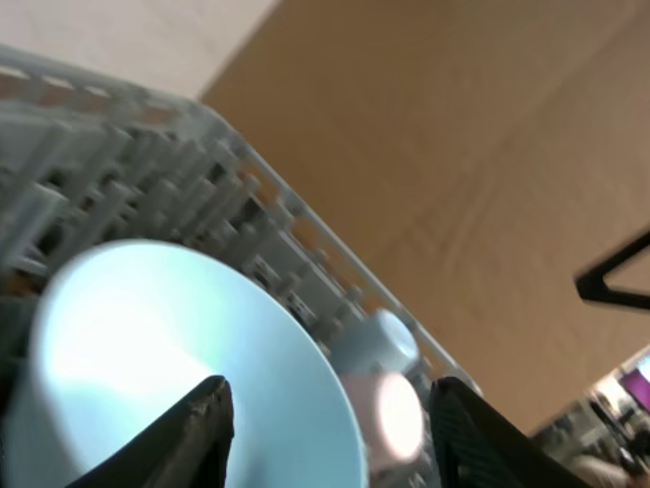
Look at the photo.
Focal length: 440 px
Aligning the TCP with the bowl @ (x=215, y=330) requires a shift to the left.
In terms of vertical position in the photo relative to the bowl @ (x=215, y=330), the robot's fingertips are further down.
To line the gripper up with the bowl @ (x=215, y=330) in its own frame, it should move 5 cm left and 4 cm down.
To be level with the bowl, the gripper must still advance 8 cm.
